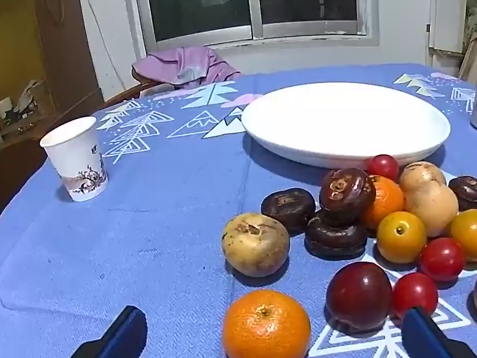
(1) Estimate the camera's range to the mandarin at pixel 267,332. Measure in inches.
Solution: 5.6 inches.
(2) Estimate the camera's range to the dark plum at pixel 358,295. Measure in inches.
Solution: 6.4 inches.
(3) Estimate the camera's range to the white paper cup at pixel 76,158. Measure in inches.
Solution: 11.3 inches.
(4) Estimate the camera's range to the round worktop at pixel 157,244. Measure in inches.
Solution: 9.9 inches.
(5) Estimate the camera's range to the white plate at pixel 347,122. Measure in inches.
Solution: 15.5 inches.
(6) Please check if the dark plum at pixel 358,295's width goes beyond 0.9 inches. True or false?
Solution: True.
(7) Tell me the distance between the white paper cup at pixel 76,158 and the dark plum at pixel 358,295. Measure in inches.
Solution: 12.2 inches.
